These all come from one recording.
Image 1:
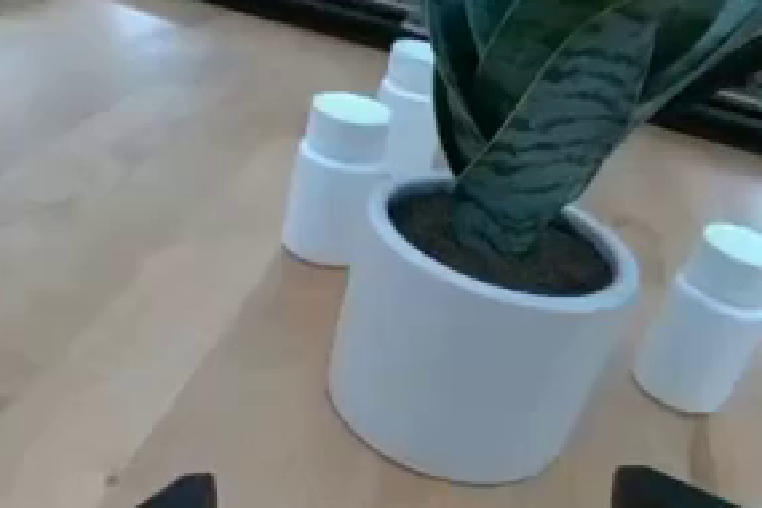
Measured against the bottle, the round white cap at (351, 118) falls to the left in the image.
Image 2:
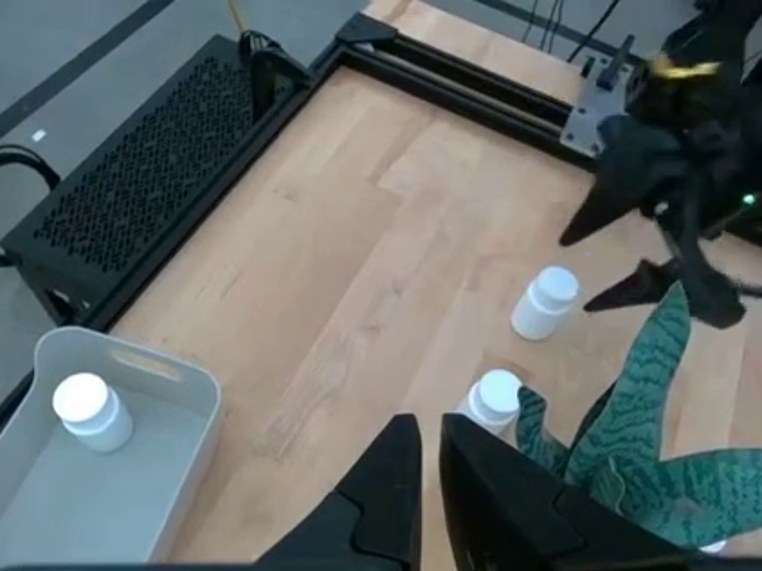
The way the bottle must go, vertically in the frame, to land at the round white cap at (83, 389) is down.
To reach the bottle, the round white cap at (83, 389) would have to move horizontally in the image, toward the right.
